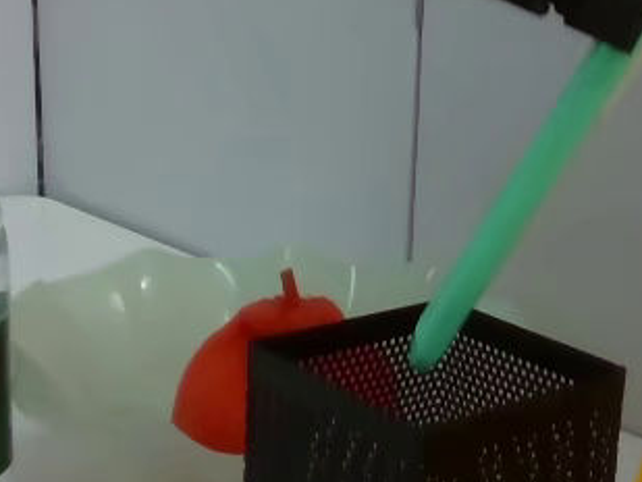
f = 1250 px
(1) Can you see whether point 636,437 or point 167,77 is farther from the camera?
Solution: Point 167,77.
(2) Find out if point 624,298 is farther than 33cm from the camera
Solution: Yes.
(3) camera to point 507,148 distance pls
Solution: Approximately 58.4cm.
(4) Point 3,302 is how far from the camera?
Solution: Approximately 43.0cm.
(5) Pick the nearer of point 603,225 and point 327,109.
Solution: Point 603,225.
